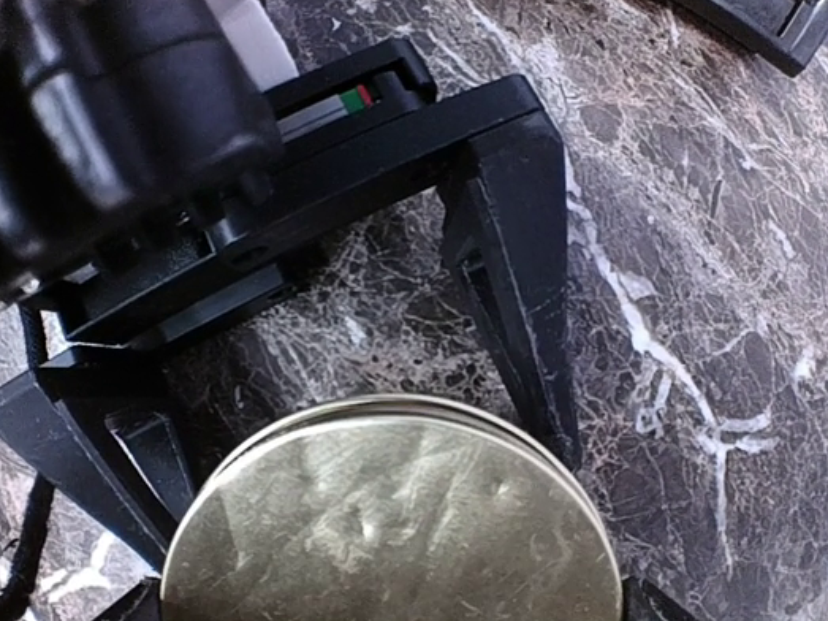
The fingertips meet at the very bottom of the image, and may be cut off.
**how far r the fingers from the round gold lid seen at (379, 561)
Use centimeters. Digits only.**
1.8

